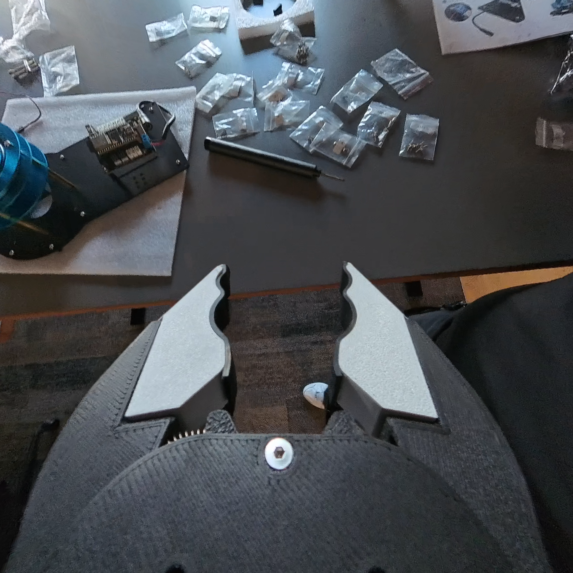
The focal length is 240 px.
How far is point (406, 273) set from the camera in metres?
0.272

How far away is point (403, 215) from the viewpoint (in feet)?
0.939

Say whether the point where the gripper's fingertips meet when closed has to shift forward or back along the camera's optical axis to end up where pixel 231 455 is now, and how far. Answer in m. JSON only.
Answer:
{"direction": "back", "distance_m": 0.103}

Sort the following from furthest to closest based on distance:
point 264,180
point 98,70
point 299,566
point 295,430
point 295,430 → point 98,70 → point 264,180 → point 299,566

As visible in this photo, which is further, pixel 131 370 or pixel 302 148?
pixel 302 148

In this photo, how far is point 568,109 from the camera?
11.53 inches

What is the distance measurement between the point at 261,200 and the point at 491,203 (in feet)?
0.891

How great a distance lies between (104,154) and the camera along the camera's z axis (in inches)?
11.66

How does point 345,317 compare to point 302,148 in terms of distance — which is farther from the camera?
point 302,148

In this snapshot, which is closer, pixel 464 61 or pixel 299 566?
pixel 299 566

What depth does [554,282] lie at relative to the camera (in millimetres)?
254

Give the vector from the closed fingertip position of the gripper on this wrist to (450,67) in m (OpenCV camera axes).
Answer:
(0.221, -0.279, 0.169)

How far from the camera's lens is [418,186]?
0.292 metres

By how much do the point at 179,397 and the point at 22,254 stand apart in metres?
0.402

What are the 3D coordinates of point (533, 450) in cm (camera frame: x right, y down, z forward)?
(19.3, 12.8, 18.8)

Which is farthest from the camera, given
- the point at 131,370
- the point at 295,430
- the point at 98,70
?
the point at 295,430

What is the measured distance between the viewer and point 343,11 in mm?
361

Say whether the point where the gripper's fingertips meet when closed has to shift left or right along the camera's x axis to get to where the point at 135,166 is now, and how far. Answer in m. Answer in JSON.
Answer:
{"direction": "left", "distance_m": 0.201}

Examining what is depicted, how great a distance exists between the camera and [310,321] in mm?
1288

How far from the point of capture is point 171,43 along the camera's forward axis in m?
0.380

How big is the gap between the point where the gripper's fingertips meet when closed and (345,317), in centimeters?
6.1

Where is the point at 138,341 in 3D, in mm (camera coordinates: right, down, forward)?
(-51, 19, 82)

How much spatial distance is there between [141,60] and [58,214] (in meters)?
0.276

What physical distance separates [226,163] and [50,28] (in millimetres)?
434

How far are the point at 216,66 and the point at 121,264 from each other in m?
0.326

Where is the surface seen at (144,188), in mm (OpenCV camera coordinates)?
(-185, -128, 313)

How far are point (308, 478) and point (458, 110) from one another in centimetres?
42.9
